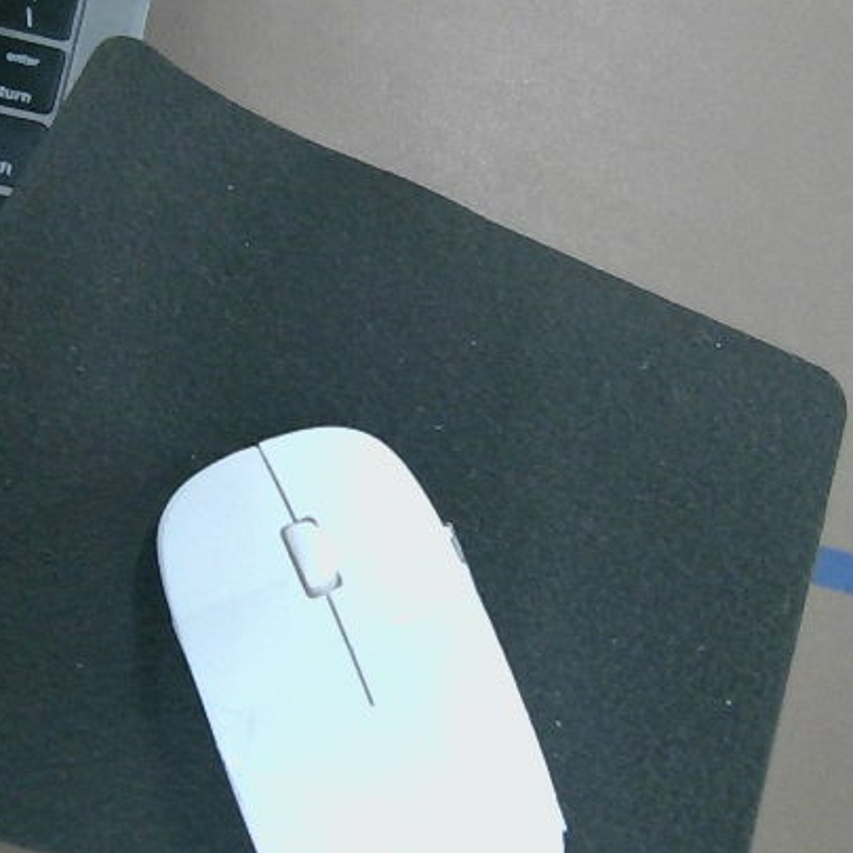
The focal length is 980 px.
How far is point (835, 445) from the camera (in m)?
0.25
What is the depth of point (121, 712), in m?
0.19
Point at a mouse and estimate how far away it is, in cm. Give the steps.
Pixel: (378, 744)
Edge pixels: (211, 727), (491, 626)
Apparent size = √((491 − 211)² + (727 − 626)²) = 298 px
True size ≈ 5.7 cm
Distance = focal length × true size / apparent size = 980 × 5.7 / 298 = 18.7 cm
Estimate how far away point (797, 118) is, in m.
0.27
